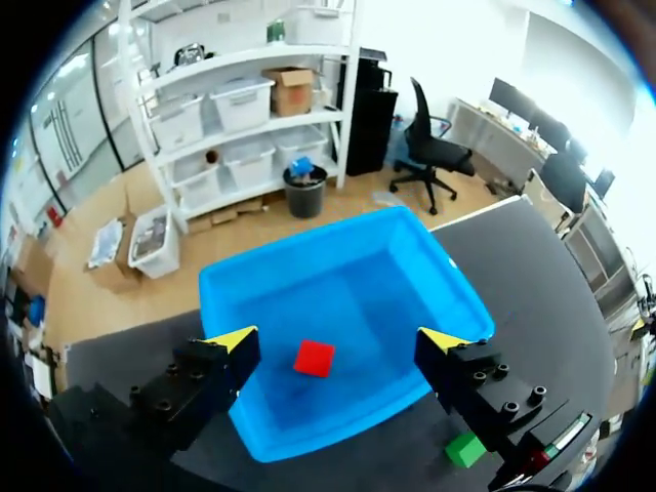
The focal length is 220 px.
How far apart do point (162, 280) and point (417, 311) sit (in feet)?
4.441

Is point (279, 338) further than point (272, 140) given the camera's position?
No

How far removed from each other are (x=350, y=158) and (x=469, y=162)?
846 millimetres

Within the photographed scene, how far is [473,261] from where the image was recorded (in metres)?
0.288

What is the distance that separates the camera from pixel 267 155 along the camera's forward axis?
1075mm

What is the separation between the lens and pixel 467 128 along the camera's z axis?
6.755ft

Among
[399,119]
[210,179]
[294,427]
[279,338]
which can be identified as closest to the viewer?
[294,427]

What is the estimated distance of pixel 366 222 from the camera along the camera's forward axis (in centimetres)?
21.7

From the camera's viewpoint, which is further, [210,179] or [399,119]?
[399,119]

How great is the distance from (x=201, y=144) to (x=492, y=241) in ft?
3.837

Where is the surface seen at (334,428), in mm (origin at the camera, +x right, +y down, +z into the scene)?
(-2, 122, 111)

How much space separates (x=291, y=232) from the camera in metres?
1.251

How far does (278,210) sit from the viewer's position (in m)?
1.351

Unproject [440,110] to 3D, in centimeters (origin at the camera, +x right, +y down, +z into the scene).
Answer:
(110.8, -151.7, 177.3)

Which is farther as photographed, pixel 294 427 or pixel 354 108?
pixel 354 108

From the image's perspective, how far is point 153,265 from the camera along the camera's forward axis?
2.963 ft

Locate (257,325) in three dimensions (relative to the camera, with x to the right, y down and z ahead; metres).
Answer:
(-0.084, 0.079, 0.208)

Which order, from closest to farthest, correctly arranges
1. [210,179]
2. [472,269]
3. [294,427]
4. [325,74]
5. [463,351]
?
[463,351] → [294,427] → [472,269] → [210,179] → [325,74]

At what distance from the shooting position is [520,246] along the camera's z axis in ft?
1.054

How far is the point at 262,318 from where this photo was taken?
0.699 ft

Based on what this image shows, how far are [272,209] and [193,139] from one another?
692 millimetres

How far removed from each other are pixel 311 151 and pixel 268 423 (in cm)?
129.5

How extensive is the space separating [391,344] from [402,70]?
2.077m
